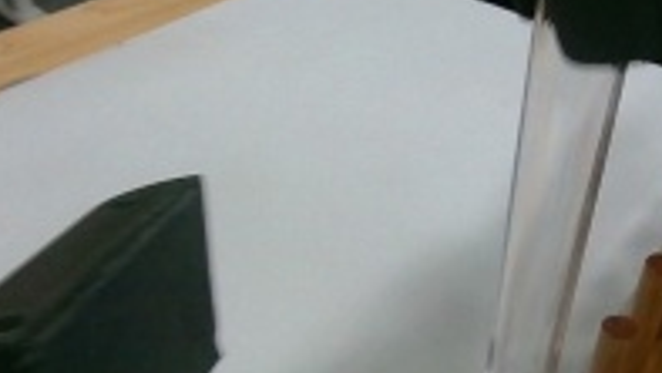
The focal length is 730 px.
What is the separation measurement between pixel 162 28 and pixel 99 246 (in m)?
0.413

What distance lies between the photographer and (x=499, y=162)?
36.0 cm

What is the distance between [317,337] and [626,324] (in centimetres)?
12.7

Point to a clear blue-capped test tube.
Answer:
(559, 196)

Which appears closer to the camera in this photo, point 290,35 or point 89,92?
point 89,92

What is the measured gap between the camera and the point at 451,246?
1.031ft

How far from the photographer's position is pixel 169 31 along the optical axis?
1.532ft

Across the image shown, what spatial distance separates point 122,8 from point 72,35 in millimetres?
47

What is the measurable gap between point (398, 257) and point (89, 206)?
0.455ft

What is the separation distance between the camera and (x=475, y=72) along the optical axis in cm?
42.8

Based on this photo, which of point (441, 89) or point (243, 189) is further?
point (441, 89)

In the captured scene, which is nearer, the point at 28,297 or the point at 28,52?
the point at 28,297

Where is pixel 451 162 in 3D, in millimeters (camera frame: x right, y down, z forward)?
(61, -12, 361)

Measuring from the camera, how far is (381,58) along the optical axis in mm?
442

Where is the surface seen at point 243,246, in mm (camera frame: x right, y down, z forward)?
(-35, 26, 319)

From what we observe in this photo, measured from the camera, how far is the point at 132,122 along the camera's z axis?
393mm

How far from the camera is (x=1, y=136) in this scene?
0.386 m

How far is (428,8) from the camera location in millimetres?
493
